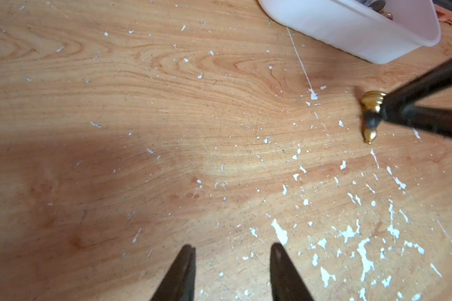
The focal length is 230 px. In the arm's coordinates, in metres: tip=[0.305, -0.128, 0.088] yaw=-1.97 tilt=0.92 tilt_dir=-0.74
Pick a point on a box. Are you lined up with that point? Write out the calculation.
Box: pixel (324, 13)
Where the gripper would land if lowered straight down: (190, 242)
Gap right in the image: about 0.116 m
Gap up in the image: about 0.200 m
Image right, in the arm's axes = (cos(yaw), sin(yaw)) = (cos(-1.97), sin(-1.97)) = (-0.389, -0.921)
Image up, in the arm's axes = (-sin(yaw), cos(yaw)) = (0.921, -0.389)
Move = gap right * image right + gap up * image up = 0.116 * (-0.389, -0.921) + 0.200 * (0.921, -0.389) = (0.139, -0.185) m
New position = tip + move = (0.305, -0.128) + (0.139, -0.185) = (0.444, -0.313) m
Distance to move = sqrt(0.139^2 + (-0.185)^2) = 0.231 m
Lined up (within 0.02 m)? 0.231 >= 0.02, so no
